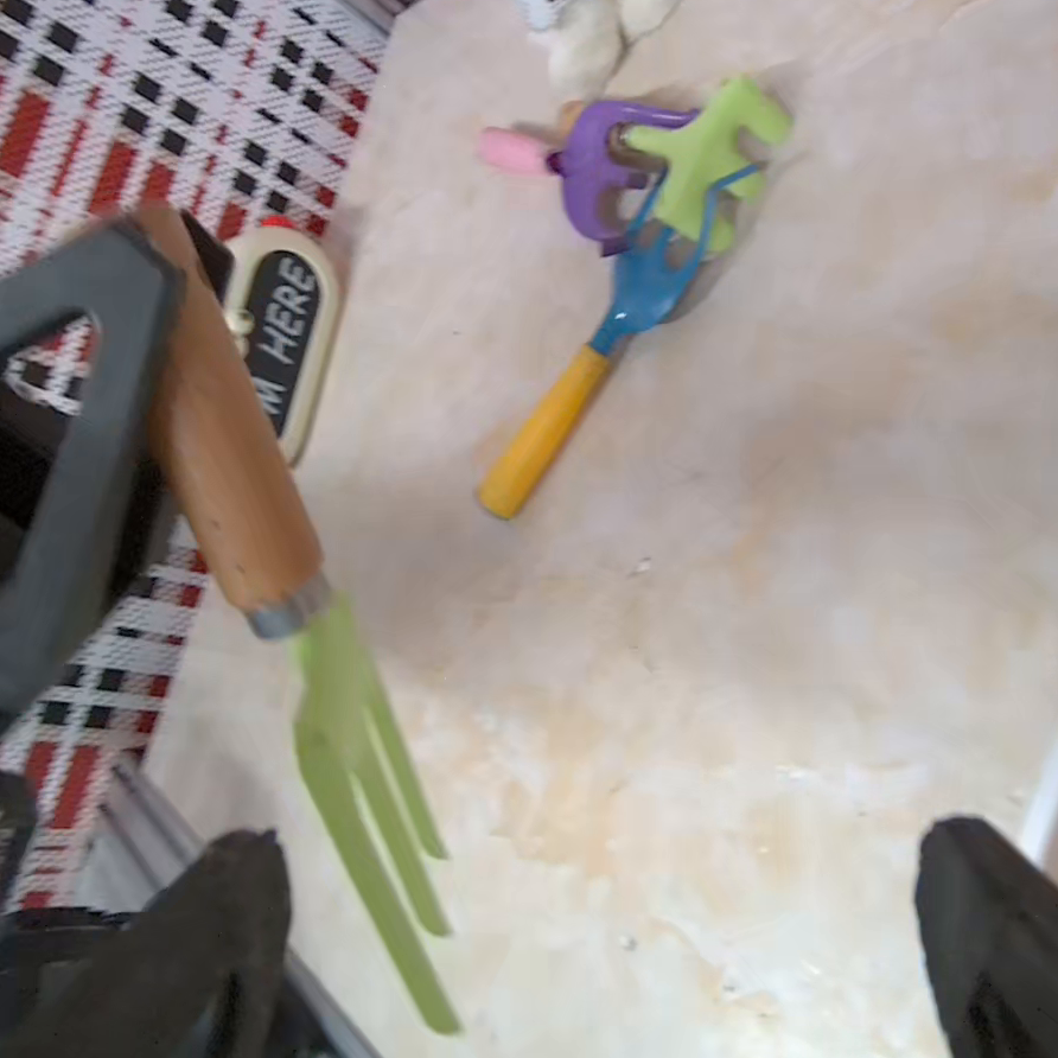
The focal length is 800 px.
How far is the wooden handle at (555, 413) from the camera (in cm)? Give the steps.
Actual size ≈ 9.9 cm
Endpoints: (491, 511), (596, 352)
Size in pixels = √((596 - 491)² + (511 - 352)²) = 191 px
Distance = focal length · actual size / size in pixels = 800 · 9.9 / 191 = 41.5 cm
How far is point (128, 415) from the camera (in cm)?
14.5
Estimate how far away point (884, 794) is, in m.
0.271
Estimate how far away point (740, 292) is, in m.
0.387
